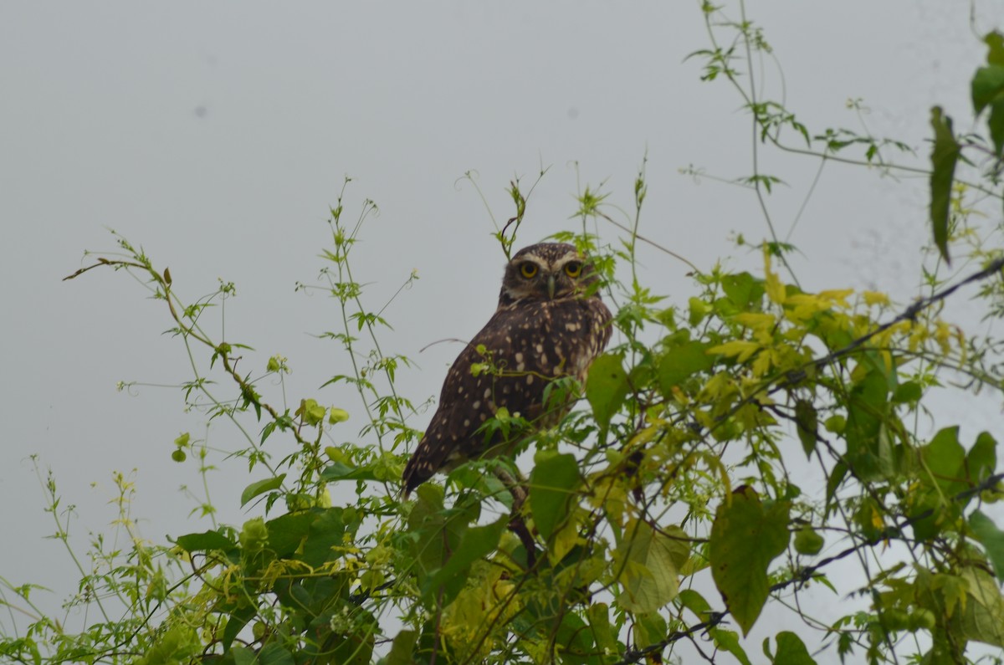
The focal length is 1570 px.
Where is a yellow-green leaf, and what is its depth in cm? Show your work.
Pixel: (649, 565)
Opposite edges: (637, 611), (659, 530)
Size in the image = √((659 − 637)² + (611 − 530)²) = 84 px
True size ≈ 6.5 cm
Depth = focal length × true size / size in the image = 1570 × 6.5 / 84 = 121.5 cm
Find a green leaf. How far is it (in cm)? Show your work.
Pixel: (940, 176)
Opposite edges: (940, 109), (945, 261)
Size in the image = √((945 − 940)² + (261 − 109)²) = 152 px
True size ≈ 9.8 cm
Depth = focal length × true size / size in the image = 1570 × 9.8 / 152 = 101.2 cm
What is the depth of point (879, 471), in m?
1.111
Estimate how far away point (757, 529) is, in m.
1.145
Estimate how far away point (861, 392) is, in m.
1.105
